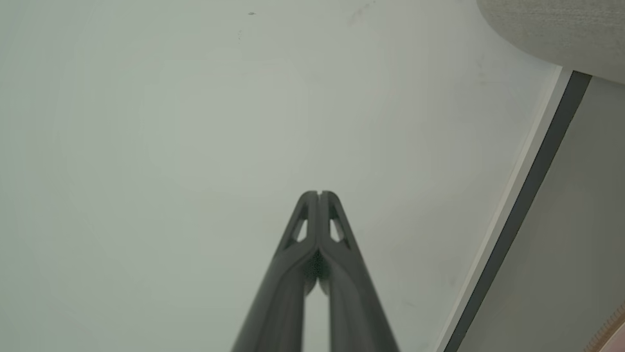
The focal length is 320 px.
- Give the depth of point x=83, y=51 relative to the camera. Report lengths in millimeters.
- 496 millimeters
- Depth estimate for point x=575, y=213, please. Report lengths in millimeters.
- 541 millimeters
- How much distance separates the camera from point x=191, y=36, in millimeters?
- 490 millimeters
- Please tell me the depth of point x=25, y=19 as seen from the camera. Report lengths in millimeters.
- 472 millimeters
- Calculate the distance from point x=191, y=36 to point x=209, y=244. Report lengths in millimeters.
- 404 millimeters
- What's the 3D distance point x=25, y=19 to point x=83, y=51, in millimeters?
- 91 millimeters
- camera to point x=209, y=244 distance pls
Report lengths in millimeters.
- 668 millimeters
